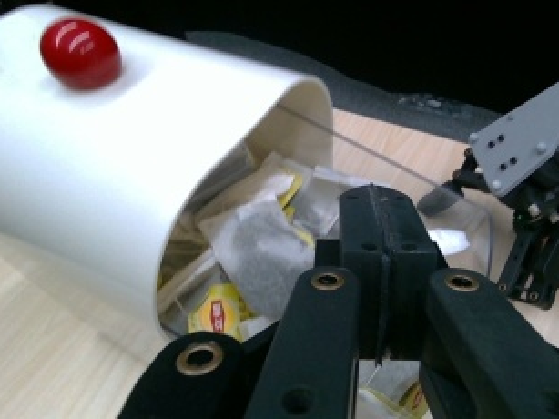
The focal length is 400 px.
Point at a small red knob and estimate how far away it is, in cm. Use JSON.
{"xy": [79, 50], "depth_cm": 14.1}
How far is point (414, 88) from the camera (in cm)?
135.4
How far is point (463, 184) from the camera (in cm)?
35.3
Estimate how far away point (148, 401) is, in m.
0.05
